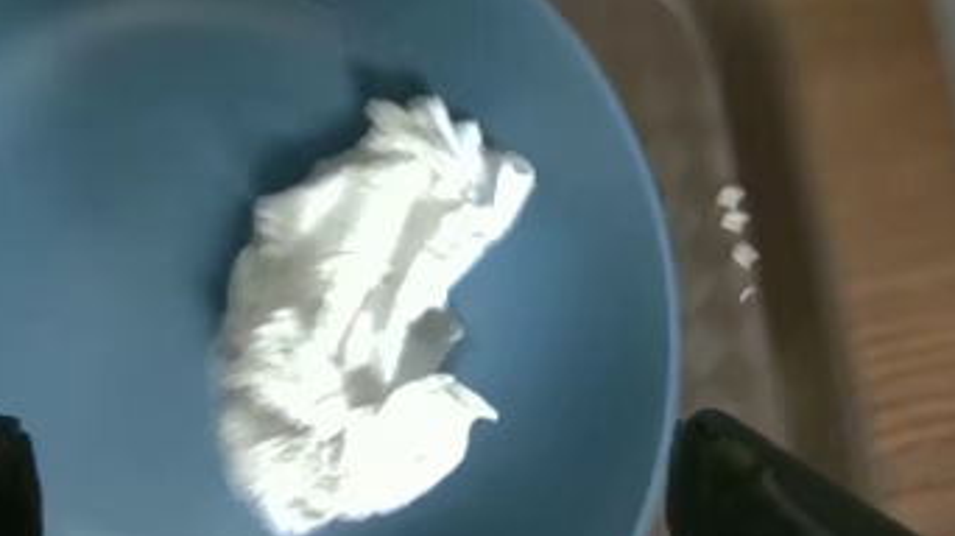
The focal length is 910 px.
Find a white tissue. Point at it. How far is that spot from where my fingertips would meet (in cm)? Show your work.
Where the fingertips would meet: at (335, 461), depth ≈ 9.5 cm
White tissue: at (347, 420), depth ≈ 19.2 cm
Forward = object depth - fingertip depth = 19.2 - 9.5 = 9.7 cm
Right of the fingertips ≈ 0.2 cm
Down from the fingertips ≈ 2.6 cm
Distance = √(forward² + right² + down²) = √(9.7² + 0.2² + 2.6²) = 10.0 cm
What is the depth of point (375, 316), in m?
0.195
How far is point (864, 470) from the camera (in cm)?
24.7
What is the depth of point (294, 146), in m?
0.234
